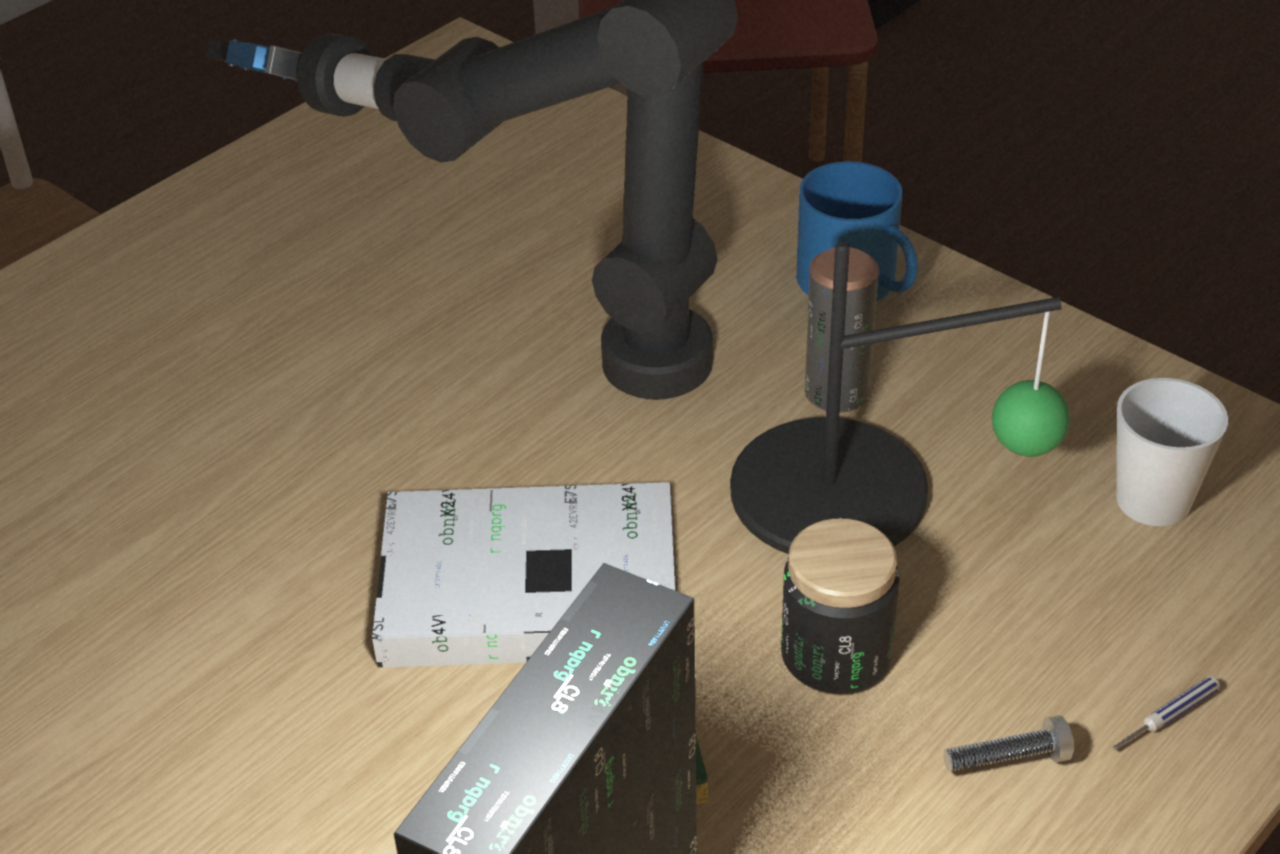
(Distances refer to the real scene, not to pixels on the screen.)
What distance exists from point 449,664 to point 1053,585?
0.445 m

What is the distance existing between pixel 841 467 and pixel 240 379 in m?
0.510

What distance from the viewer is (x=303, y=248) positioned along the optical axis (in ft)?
5.655

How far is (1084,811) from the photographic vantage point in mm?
1246

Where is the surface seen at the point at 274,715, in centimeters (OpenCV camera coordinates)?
(-25.5, 20.1, 132.3)

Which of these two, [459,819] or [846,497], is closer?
[459,819]

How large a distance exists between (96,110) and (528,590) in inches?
98.02

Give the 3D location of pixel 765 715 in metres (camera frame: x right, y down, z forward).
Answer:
(0.087, 0.200, 1.312)

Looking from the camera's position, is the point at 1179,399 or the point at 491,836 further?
the point at 1179,399

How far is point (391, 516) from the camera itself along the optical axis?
142.0 cm

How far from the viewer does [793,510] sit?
1439 mm

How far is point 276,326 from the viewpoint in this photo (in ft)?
5.385

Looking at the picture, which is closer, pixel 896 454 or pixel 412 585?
pixel 412 585

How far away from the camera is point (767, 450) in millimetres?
1489

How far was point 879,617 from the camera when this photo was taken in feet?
4.184

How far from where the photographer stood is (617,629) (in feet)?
3.182

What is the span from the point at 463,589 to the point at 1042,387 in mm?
446
